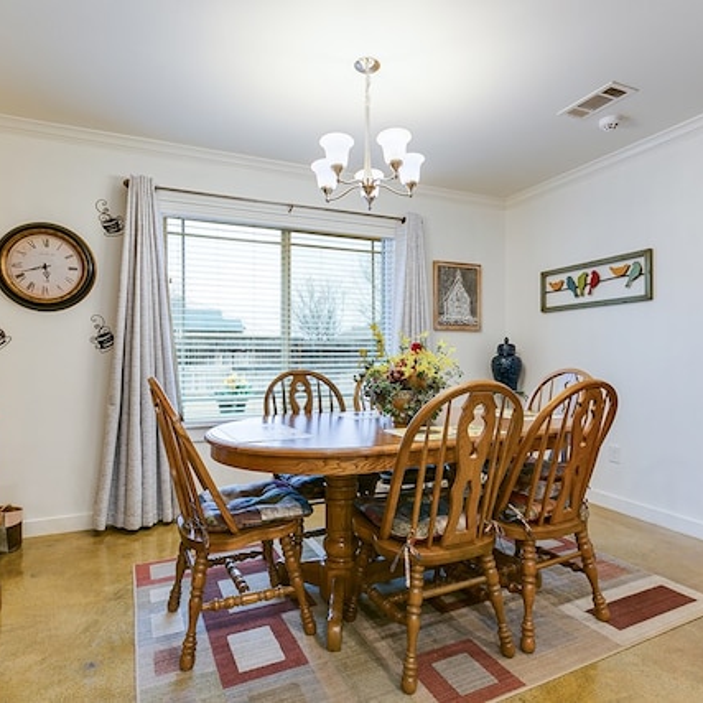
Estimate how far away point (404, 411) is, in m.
2.311
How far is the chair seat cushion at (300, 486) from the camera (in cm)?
244.1
